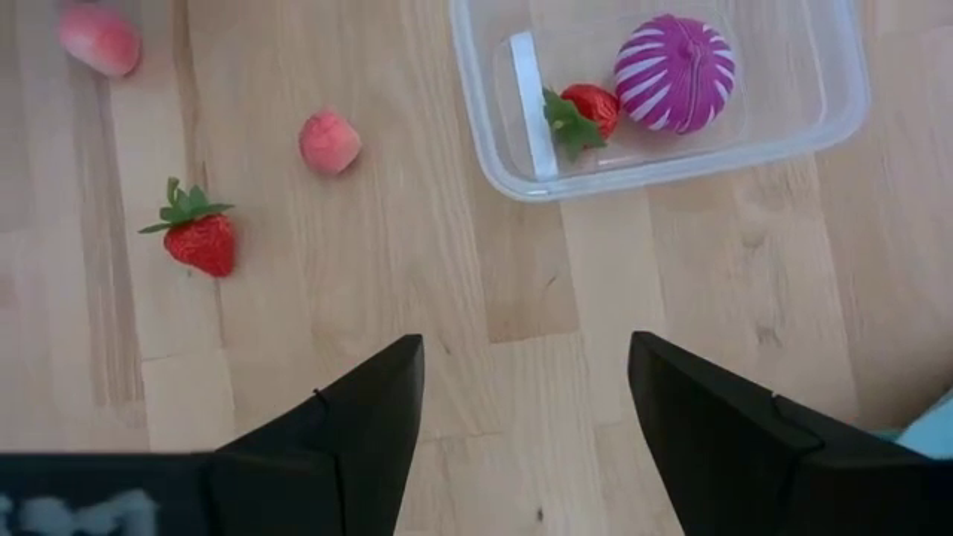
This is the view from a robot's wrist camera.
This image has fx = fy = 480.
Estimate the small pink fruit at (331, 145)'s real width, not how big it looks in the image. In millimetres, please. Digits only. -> 30
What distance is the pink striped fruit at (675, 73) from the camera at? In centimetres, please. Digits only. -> 21.8
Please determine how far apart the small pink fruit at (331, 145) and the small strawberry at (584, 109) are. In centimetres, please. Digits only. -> 12.5
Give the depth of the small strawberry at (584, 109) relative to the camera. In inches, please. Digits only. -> 9.2
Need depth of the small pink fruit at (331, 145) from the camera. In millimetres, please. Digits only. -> 238
